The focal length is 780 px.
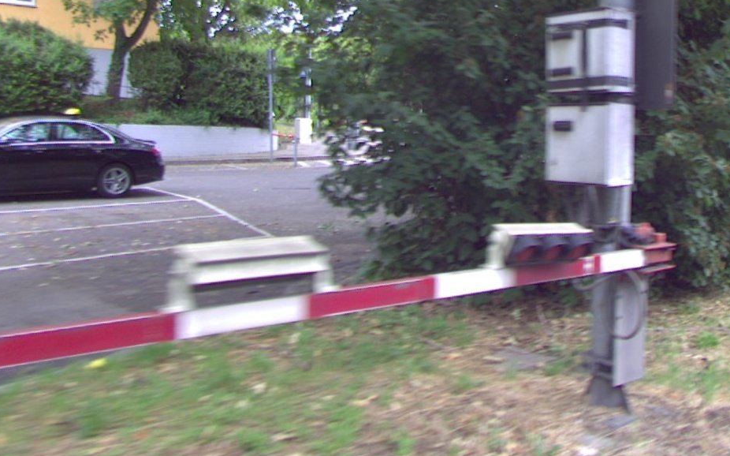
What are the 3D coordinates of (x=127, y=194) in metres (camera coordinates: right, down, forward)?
(-4.57, -0.66, 15.86)

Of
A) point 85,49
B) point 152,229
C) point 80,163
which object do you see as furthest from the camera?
point 85,49

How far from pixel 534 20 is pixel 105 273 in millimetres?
4870

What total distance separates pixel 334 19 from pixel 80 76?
18.6 meters

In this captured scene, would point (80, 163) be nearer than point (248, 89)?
Yes

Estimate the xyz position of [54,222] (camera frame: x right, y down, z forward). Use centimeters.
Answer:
(-447, -12, 1201)

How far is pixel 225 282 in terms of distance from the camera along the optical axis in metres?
7.95

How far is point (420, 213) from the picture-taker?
692 centimetres

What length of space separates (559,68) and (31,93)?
21808 millimetres

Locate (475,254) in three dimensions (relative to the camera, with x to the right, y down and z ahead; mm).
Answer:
(923, 208, 6458)

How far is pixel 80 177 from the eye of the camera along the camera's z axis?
48.6ft

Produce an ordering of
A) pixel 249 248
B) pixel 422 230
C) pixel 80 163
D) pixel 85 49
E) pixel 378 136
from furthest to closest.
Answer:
pixel 85 49 > pixel 80 163 > pixel 249 248 > pixel 422 230 > pixel 378 136

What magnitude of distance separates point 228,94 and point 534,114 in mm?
22166

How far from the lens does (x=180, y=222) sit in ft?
39.4

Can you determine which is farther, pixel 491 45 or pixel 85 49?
pixel 85 49

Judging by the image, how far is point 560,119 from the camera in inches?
153

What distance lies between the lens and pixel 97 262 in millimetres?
8857

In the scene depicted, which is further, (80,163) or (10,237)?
(80,163)

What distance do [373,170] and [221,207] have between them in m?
8.29

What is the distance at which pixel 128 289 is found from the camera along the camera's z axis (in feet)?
24.8

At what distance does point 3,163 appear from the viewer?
14.0 meters

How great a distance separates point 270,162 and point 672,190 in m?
19.5

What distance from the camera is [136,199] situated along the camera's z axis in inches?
598
